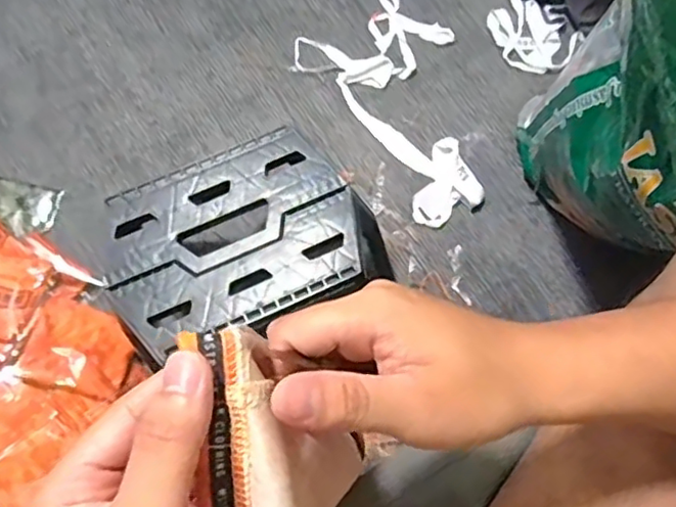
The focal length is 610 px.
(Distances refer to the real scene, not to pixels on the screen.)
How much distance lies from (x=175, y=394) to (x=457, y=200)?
745 millimetres

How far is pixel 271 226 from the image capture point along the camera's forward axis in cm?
67.4

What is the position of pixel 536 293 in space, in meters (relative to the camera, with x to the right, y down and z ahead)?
(0.288, 0.059, 0.858)

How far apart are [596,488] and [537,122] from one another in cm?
56.4

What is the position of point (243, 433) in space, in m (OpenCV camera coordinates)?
(-0.033, 0.066, 0.219)

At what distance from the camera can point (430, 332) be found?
0.25 m

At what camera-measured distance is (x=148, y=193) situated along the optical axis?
0.70m

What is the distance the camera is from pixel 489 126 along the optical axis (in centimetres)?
94.5

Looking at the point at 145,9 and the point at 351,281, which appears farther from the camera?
the point at 145,9

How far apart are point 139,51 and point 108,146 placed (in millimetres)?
169

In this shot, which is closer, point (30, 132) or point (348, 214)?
point (348, 214)

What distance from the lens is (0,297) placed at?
84.2 centimetres

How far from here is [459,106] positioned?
96.1 centimetres

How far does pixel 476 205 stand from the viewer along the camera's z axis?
892 mm

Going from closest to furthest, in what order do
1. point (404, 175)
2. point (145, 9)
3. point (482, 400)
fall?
point (482, 400), point (404, 175), point (145, 9)

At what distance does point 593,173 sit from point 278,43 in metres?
0.60

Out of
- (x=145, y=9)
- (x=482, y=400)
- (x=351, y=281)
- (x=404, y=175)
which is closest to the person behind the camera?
(x=482, y=400)

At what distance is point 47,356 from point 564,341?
71.3 centimetres

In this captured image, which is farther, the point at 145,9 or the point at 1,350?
the point at 145,9

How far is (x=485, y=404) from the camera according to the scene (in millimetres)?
236

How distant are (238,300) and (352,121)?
0.43 metres

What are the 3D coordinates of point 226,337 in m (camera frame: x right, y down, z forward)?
(-0.039, 0.031, 0.220)

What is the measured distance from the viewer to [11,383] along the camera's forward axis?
785 millimetres
